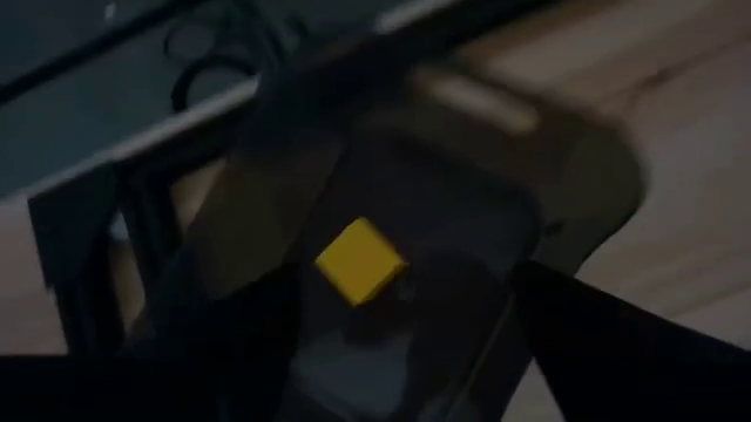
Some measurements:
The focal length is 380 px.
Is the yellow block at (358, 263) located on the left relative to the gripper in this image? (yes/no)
yes
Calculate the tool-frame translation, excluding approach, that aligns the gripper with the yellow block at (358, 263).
left: 2.0 centimetres, down: 2.7 centimetres
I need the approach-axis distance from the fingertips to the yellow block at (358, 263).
6.3 centimetres
